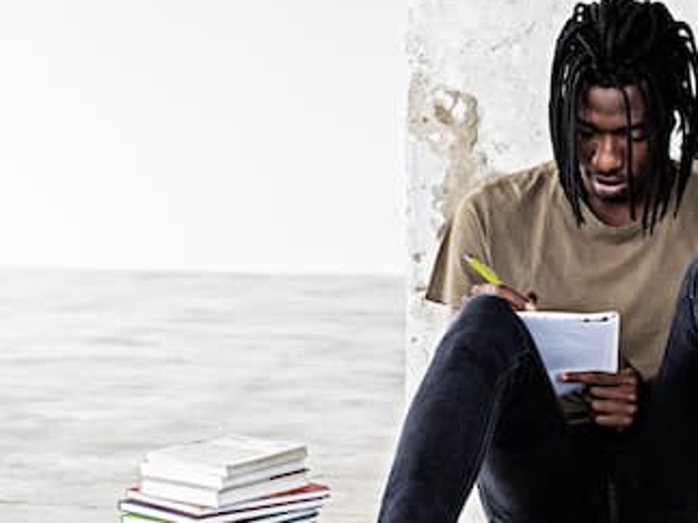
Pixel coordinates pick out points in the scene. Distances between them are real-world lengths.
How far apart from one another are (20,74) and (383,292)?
1897 mm

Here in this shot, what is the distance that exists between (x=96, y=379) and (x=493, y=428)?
2.80m

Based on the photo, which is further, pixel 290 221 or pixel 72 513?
pixel 290 221

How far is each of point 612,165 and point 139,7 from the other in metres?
5.79

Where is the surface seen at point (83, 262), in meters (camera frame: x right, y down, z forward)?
(-1.05, 0.00, 8.51)

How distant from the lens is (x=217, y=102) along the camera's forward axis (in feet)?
27.6

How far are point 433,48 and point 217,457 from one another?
79 cm

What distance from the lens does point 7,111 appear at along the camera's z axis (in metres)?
8.57

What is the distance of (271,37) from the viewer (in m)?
8.39

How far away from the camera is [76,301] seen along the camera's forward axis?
7.23m

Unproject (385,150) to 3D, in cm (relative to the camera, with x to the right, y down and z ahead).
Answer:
(14, -43, 833)

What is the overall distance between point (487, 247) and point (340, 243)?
17.7 feet

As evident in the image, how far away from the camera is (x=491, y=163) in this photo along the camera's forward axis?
3430mm

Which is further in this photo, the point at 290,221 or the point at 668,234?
the point at 290,221

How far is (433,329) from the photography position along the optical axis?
3.48 metres

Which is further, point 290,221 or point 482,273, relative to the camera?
point 290,221

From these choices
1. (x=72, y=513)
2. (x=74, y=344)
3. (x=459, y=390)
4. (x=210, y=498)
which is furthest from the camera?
(x=74, y=344)

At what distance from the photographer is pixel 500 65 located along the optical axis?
11.2 ft

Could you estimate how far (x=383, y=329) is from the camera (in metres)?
6.46

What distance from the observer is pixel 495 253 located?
117 inches

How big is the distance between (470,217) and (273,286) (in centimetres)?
486

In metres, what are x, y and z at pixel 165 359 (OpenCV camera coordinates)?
(-0.48, 0.26, 5.67)

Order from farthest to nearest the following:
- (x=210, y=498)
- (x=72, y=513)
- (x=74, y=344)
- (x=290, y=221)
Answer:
1. (x=290, y=221)
2. (x=74, y=344)
3. (x=72, y=513)
4. (x=210, y=498)
